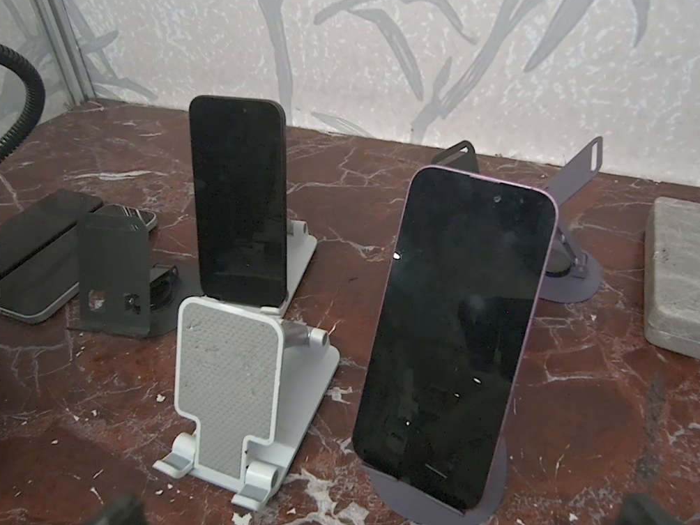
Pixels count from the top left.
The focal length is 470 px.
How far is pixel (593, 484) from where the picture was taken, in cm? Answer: 27.0 centimetres
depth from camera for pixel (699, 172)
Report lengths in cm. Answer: 52.9 centimetres
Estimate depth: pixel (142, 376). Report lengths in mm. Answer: 351 millimetres
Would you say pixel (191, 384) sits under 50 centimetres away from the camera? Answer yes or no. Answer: yes
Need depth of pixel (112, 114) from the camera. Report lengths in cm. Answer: 73.1 centimetres
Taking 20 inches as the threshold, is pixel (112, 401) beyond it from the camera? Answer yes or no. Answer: no
